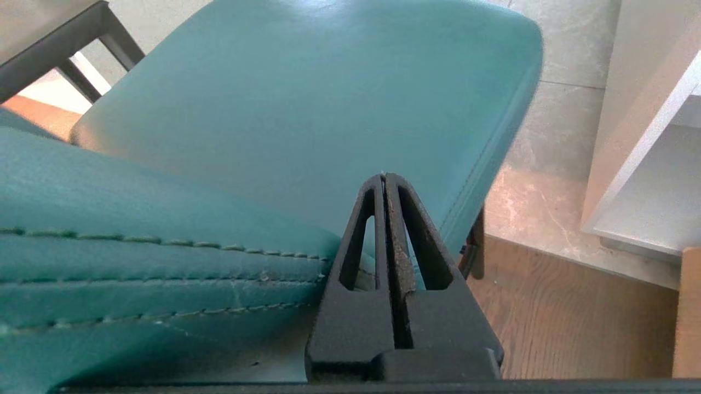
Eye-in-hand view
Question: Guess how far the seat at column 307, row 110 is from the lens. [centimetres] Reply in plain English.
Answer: Maybe 31.0 cm.

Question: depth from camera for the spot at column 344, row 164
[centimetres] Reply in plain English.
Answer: About 26.9 cm from the camera.

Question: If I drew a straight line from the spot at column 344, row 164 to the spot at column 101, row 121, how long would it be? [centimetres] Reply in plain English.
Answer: Just about 25.1 cm.

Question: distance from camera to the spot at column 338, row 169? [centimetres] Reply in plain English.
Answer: 26.6 cm.

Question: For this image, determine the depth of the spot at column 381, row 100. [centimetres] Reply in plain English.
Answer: I'd say 29.8 cm.

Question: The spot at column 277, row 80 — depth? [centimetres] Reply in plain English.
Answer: Depth: 33.1 cm.

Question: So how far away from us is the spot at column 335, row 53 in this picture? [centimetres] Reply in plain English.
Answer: Roughly 32.8 cm from the viewpoint.

